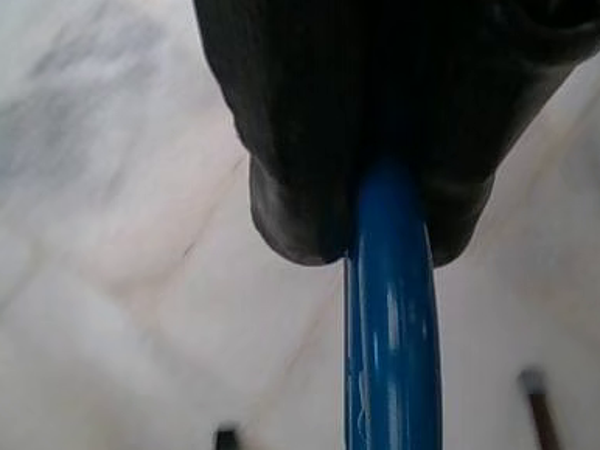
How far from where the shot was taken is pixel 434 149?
73 millimetres

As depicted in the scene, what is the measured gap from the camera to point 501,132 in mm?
70

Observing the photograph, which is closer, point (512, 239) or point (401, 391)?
point (401, 391)

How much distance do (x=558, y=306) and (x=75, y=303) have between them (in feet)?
1.624

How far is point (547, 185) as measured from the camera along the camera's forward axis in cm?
61.0

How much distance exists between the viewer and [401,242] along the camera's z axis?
70mm

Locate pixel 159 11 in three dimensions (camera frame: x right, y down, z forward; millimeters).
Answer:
(-137, -210, 644)

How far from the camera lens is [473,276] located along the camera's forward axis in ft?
2.012

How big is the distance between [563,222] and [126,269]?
0.447 meters

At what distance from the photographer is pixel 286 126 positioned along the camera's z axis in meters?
0.067

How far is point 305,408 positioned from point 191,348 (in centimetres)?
13.1

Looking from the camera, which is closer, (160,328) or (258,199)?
(258,199)

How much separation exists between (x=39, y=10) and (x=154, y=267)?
278 mm

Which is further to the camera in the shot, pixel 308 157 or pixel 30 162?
pixel 30 162

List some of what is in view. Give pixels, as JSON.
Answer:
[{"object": "blue hanger", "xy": [390, 363]}]

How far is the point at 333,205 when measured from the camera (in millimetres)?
78

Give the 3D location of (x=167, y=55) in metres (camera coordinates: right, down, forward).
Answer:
(-0.130, -0.168, 0.643)

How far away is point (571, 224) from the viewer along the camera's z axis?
60.8 centimetres
